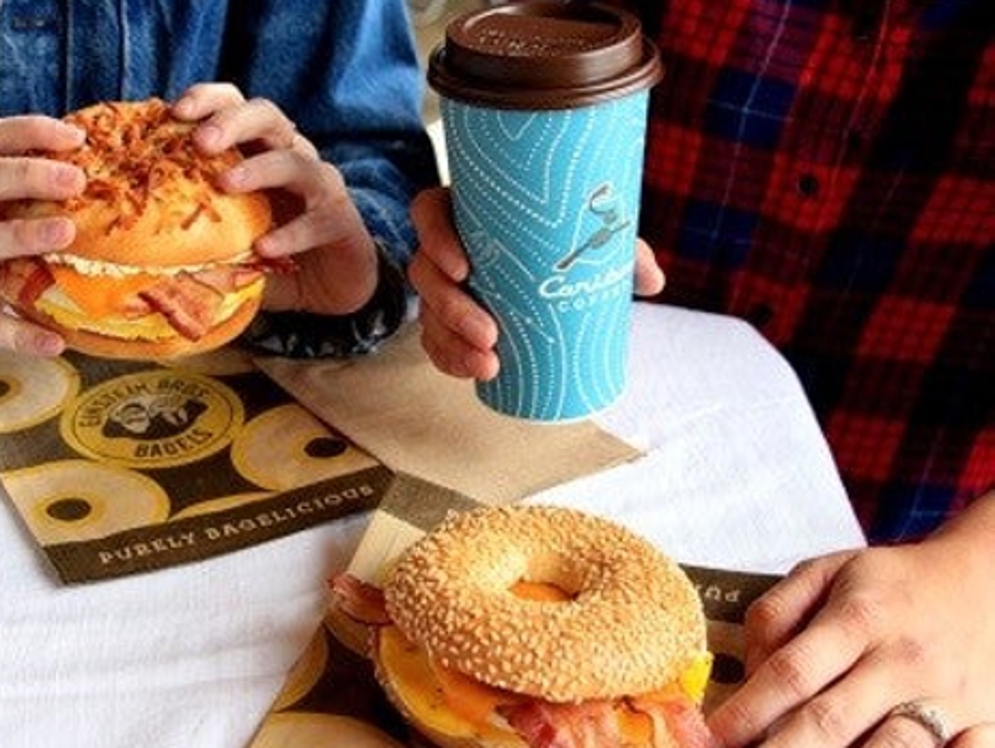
- the sesame seed bagel at [543, 636] to the brown paper napkin at [156, 460] straight line: 21.6 cm
- the sesame seed bagel or the brown paper napkin at [156, 460] in front: the sesame seed bagel
- camera-to-bagel sandwich at [143, 242] distance: 94.1 cm
